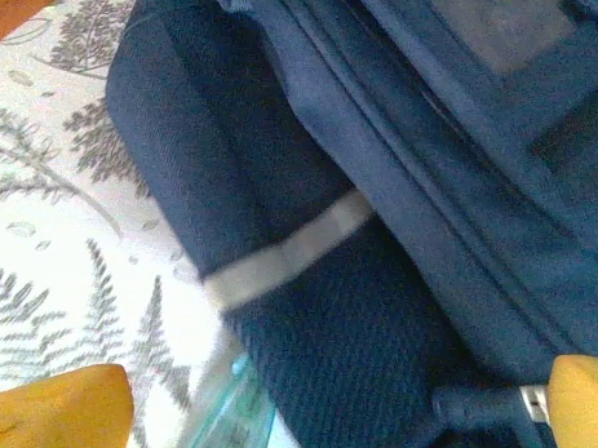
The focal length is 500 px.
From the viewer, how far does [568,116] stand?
14.3cm

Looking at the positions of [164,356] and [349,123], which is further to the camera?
[164,356]

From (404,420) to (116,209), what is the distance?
0.421 ft

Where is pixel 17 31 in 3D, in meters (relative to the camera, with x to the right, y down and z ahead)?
(-0.110, -0.076, 0.200)

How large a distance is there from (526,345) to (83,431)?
0.112 meters

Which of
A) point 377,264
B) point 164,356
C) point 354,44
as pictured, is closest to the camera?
point 354,44

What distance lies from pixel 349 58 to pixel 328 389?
3.80 inches

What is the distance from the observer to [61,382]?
87 mm

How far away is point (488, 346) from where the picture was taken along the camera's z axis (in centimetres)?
14.5

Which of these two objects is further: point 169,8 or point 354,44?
point 169,8

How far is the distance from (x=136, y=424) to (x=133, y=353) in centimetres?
2.4

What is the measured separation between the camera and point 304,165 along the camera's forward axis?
16.5cm

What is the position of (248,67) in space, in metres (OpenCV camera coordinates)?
(-0.017, -0.053, 0.170)

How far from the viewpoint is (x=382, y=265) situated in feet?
0.532

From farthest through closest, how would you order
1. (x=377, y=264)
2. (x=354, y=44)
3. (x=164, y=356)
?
1. (x=164, y=356)
2. (x=377, y=264)
3. (x=354, y=44)

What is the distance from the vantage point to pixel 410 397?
0.155 meters

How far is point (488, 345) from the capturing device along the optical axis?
14.5cm

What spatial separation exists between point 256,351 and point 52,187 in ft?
0.342

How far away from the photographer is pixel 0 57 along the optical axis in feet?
0.643

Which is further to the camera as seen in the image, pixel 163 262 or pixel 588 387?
pixel 163 262

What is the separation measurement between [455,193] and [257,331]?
0.068 m

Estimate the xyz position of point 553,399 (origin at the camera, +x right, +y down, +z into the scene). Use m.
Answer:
(0.047, 0.033, 0.091)

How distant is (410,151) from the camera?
138 millimetres
